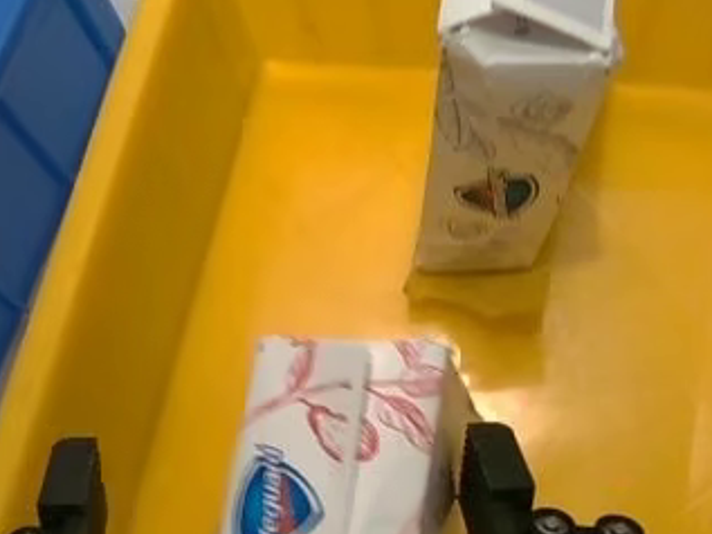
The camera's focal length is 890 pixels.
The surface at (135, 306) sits 24 centimetres from the camera.
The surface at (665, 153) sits 28 centimetres from the camera.
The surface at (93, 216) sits 22 centimetres from the camera.
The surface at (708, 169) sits 27 centimetres from the camera.
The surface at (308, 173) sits 29 centimetres from the camera.
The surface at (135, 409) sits 24 centimetres from the camera.
